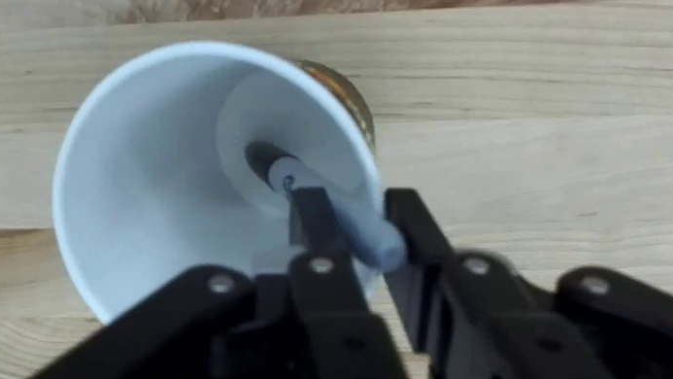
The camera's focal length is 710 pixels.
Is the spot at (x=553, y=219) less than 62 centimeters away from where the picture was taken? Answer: Yes.
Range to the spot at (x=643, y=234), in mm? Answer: 302 millimeters.
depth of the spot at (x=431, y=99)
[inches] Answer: 11.2 inches.
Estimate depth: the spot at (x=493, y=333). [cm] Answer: 10.6 centimeters.
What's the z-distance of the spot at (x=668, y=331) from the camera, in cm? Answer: 11.7 centimeters.
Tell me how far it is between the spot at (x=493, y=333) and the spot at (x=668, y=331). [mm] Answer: 29 millimeters.
